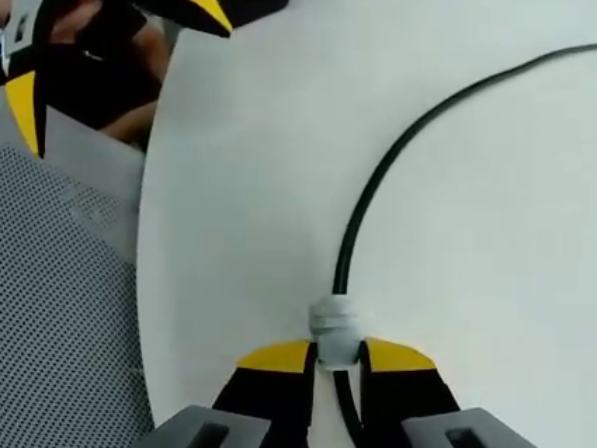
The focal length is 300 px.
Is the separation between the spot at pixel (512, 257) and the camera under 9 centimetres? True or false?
false

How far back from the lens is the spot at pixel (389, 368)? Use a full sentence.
The picture puts the spot at pixel (389, 368) at a depth of 8.4 centimetres.

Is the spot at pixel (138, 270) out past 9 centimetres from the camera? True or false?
true

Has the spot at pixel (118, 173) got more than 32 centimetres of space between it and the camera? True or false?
false

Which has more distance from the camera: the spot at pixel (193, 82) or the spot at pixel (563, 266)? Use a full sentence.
Out of the spot at pixel (563, 266) and the spot at pixel (193, 82), the one further from the camera is the spot at pixel (193, 82).

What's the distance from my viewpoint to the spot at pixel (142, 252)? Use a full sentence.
The picture puts the spot at pixel (142, 252) at a depth of 19.3 centimetres.

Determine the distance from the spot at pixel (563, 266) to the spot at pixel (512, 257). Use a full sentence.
Going straight from the spot at pixel (563, 266) to the spot at pixel (512, 257) covers 3.4 centimetres.

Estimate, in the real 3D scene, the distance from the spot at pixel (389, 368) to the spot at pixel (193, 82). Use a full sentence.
Between the spot at pixel (389, 368) and the spot at pixel (193, 82), the distance is 30.7 centimetres.

